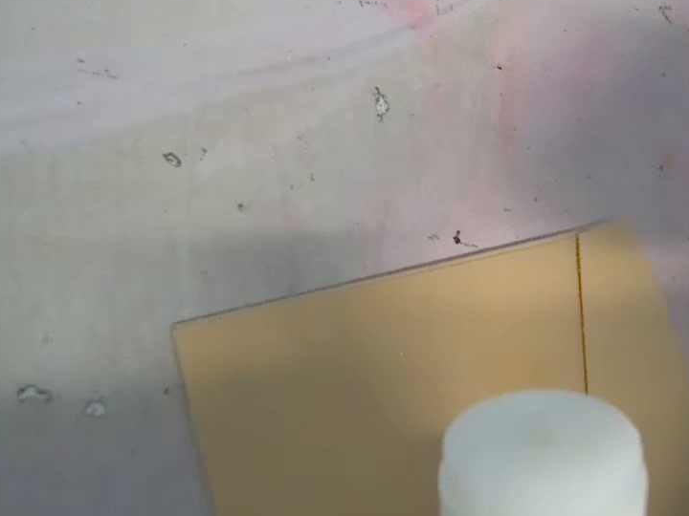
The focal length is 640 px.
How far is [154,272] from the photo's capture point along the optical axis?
0.140m

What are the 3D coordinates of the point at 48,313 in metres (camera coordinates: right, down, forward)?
(-0.049, 0.009, 0.135)

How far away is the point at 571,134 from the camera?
0.170 metres

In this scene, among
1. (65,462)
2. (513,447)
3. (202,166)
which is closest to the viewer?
(513,447)

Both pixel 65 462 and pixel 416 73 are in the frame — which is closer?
pixel 65 462

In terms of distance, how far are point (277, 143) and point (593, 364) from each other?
8.7cm

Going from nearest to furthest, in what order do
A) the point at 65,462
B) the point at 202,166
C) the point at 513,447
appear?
1. the point at 513,447
2. the point at 65,462
3. the point at 202,166

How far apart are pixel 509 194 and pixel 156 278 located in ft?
0.263

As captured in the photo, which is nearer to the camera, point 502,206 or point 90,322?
point 90,322

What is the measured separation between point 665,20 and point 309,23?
0.116m

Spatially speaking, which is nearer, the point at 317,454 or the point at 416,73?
the point at 317,454

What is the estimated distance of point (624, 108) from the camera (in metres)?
0.177

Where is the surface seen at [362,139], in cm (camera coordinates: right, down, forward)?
(0.6, -2.6, 15.8)

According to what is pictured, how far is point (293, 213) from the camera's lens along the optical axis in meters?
0.149

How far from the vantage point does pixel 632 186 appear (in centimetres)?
16.8

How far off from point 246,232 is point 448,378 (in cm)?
5.1

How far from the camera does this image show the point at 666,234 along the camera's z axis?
163mm

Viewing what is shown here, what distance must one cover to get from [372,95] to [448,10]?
0.036m

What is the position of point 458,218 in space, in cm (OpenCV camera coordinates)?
(2.8, -0.9, 15.5)

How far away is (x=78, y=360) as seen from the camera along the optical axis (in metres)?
0.133

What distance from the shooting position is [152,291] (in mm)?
139

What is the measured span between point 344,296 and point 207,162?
0.039 metres

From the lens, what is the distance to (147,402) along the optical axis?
0.131m
